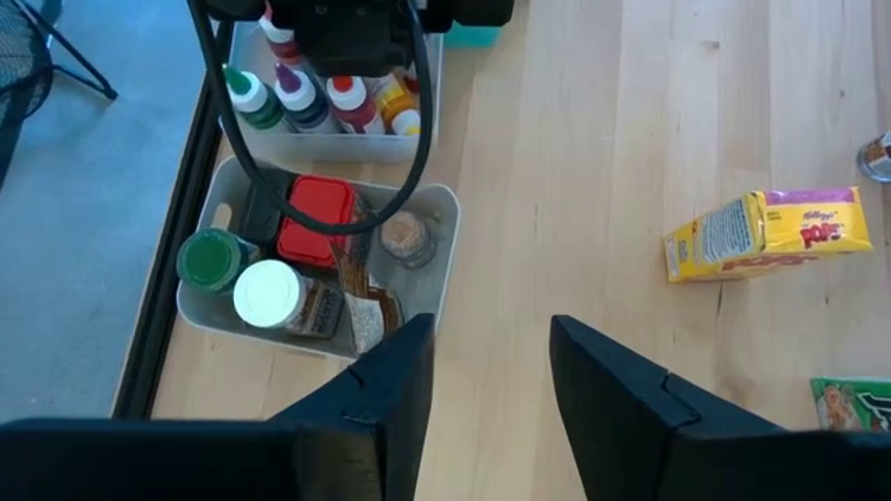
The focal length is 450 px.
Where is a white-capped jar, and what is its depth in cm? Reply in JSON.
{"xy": [288, 301], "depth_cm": 29.2}
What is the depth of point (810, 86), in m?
0.42
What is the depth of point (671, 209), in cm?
40.5
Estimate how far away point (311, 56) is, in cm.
23.2
